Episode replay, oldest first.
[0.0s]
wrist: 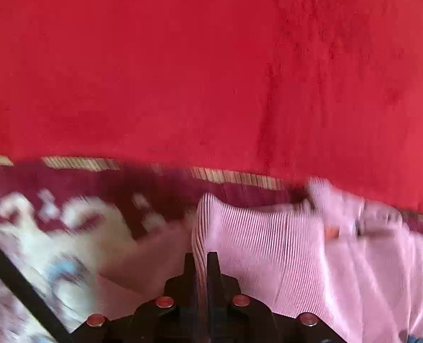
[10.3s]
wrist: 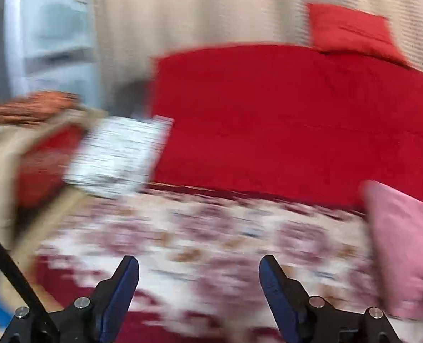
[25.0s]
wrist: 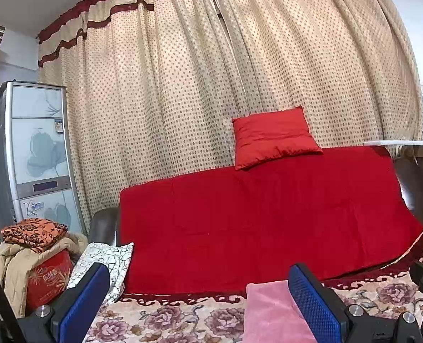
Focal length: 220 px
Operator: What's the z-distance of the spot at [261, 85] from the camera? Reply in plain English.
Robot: Estimated at 117.9cm.
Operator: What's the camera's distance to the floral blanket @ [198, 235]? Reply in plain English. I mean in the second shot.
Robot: Close to 44.5cm.
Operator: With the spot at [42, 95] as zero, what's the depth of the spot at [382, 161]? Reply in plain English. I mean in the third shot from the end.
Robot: The spot at [382, 161] is 6.8cm farther back.
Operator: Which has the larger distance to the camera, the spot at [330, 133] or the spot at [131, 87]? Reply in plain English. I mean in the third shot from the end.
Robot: The spot at [330, 133], I'd say.
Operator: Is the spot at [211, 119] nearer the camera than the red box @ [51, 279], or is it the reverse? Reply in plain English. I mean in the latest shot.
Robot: The red box @ [51, 279], it seems.
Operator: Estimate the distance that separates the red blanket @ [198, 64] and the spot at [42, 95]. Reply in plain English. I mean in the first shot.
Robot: About 20.4cm.
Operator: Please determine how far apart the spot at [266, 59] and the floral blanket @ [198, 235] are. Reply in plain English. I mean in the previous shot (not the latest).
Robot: I get 61.8cm.
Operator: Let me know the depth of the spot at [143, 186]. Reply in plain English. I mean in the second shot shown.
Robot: About 67.3cm from the camera.
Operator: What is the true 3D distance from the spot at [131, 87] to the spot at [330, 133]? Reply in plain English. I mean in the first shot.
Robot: Looks like 25.8cm.
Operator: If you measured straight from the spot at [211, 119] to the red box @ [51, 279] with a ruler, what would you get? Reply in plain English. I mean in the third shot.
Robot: That's roughly 111.4cm.
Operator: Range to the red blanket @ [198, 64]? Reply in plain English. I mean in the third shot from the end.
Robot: Roughly 23.2cm from the viewpoint.
